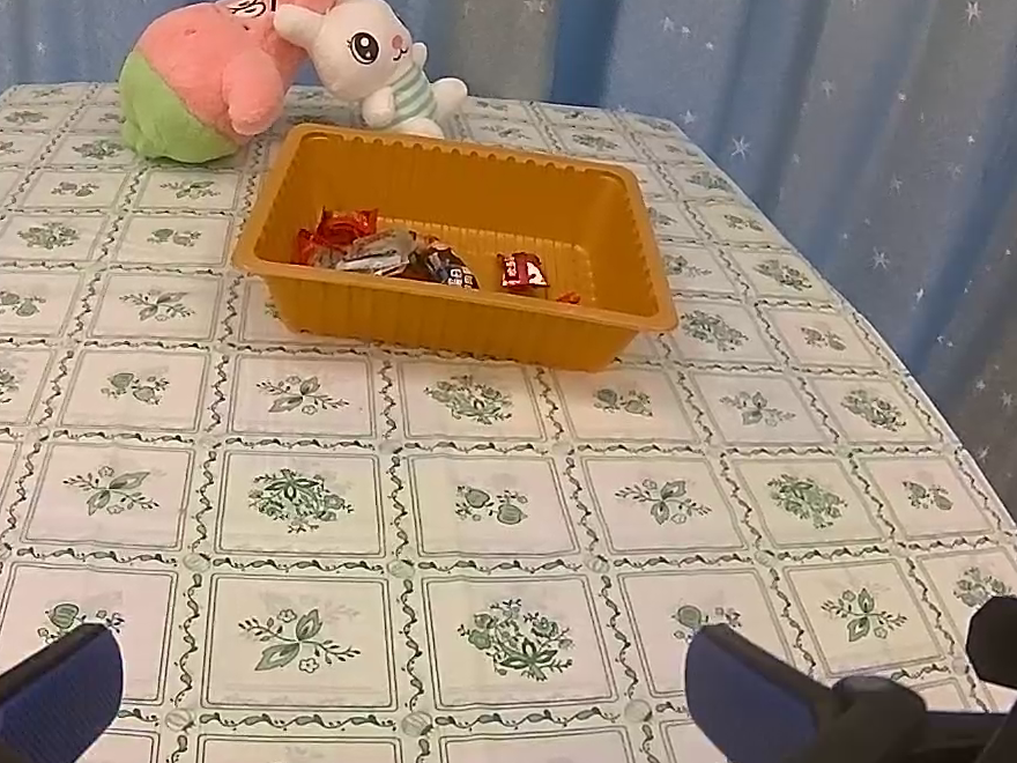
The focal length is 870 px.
If a detector's box for the white bunny plush seen at (368, 59) landed squarely on the pink-and-green plush seen at (207, 74), is the box displaced to the right or left of where it belongs?
A: left
B: right
A

If this photo were flipped top-to-bottom, on which side of centre would the pink-and-green plush seen at (207, 74) be: left or right?
A: right
B: left
B

